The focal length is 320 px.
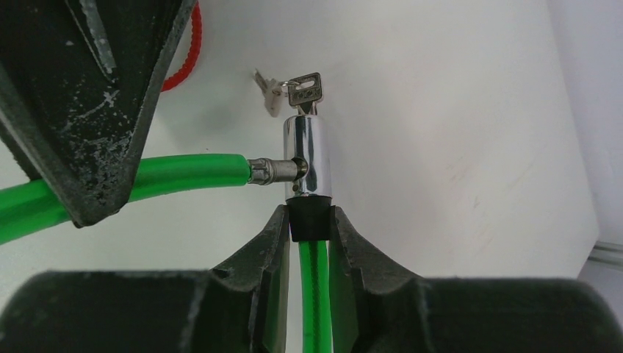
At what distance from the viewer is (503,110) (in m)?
0.348

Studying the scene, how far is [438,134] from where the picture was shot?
291 millimetres

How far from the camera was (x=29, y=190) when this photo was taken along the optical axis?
0.254 feet

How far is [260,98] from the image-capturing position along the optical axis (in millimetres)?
202

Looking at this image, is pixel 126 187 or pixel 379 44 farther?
pixel 379 44

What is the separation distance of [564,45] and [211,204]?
0.501 m

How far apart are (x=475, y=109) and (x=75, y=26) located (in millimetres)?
334

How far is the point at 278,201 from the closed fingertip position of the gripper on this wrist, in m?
0.064

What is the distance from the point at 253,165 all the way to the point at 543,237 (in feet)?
1.413

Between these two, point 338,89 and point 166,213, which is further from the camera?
point 338,89

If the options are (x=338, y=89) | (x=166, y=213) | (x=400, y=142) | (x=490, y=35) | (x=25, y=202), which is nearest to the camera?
(x=25, y=202)

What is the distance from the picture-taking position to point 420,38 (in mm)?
277

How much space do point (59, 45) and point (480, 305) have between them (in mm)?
94

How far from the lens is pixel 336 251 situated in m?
0.102

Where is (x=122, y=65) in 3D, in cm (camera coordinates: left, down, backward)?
(4.9, -2.8, -8.0)

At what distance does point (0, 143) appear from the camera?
13.9 centimetres

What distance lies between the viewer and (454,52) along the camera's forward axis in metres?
0.302

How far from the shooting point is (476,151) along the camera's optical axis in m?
0.324

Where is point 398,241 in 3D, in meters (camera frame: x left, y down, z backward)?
(-0.071, 0.055, -0.268)

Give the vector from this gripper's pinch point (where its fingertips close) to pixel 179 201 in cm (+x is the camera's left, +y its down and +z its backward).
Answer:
(7.4, -0.3, -2.9)

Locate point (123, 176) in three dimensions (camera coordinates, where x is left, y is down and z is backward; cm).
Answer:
(5.1, 0.0, -8.4)

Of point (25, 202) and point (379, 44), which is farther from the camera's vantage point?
point (379, 44)

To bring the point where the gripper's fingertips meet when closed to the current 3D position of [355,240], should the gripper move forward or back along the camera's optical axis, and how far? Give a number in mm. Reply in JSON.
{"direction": "back", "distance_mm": 50}

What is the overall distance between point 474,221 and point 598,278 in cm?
35.4

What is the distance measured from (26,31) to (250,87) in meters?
0.136

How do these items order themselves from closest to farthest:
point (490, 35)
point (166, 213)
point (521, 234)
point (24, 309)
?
point (24, 309), point (166, 213), point (490, 35), point (521, 234)

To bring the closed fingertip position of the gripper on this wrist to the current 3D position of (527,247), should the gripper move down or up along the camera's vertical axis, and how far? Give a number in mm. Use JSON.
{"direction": "down", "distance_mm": 69}
